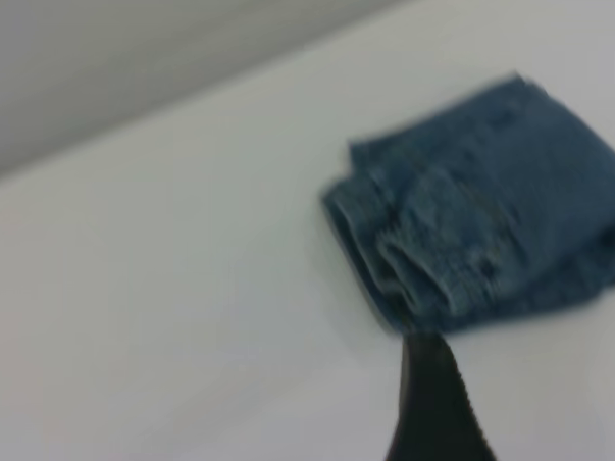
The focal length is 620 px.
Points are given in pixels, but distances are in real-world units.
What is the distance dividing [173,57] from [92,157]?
0.537ft

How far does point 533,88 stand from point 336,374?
35.7 centimetres

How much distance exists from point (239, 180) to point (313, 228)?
103 millimetres

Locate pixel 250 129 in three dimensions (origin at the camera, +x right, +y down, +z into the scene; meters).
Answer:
(-0.063, -0.113, 0.694)

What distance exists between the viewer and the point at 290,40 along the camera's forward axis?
2.663 feet

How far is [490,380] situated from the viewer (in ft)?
1.687

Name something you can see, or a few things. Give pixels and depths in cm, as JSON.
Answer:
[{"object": "pants", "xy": [488, 205], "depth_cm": 55.6}]

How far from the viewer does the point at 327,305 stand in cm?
56.6

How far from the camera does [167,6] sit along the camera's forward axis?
704 millimetres

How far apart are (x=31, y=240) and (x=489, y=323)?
0.454 meters

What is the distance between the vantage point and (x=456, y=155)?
0.601 m

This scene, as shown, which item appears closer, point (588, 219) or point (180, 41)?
point (588, 219)

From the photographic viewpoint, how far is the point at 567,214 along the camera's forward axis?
54.1 cm

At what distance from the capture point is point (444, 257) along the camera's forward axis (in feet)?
1.647

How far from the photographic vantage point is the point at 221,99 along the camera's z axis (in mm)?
723

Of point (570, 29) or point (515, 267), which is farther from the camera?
point (570, 29)

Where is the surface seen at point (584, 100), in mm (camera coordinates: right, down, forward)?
(293, -138, 667)
